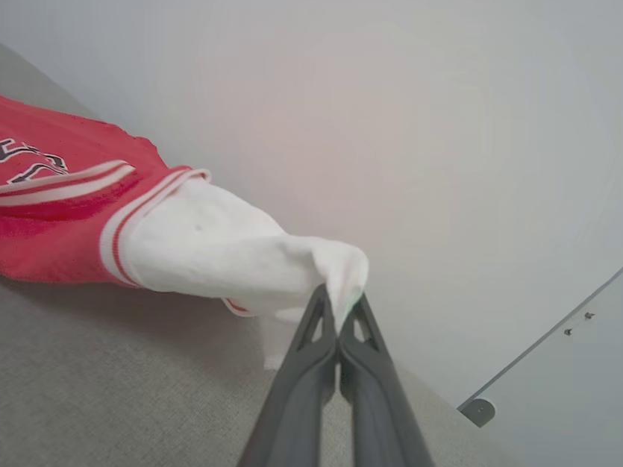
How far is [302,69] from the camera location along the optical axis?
0.509 metres

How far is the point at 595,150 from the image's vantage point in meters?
0.393

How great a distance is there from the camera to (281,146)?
555 mm

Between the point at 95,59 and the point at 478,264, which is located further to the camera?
the point at 95,59

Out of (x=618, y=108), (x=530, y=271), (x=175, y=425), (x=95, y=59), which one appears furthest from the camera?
(x=95, y=59)

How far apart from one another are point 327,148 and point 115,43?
415 millimetres

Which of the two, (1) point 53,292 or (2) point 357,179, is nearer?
(1) point 53,292

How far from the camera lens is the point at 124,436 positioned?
0.203 meters

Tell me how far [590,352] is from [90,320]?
62.0 centimetres

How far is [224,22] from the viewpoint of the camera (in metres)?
0.536

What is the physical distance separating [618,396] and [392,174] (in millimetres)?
467

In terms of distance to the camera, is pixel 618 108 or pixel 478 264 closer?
pixel 618 108

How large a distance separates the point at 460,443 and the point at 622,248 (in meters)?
0.296

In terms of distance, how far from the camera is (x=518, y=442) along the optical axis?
593 mm

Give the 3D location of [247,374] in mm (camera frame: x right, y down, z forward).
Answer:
(-46, 101, 271)

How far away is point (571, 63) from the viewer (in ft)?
1.244

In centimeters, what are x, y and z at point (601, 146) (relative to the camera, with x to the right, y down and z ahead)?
(32.4, -9.7, 38.9)

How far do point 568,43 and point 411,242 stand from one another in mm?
292

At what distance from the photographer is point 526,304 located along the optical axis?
0.473 metres

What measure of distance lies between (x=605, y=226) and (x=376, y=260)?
0.286 meters

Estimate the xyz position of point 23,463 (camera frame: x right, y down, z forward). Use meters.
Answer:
(-0.134, 0.107, 0.175)

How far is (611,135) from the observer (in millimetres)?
381

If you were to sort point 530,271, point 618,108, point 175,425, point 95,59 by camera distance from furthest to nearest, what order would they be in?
point 95,59 > point 530,271 > point 618,108 > point 175,425
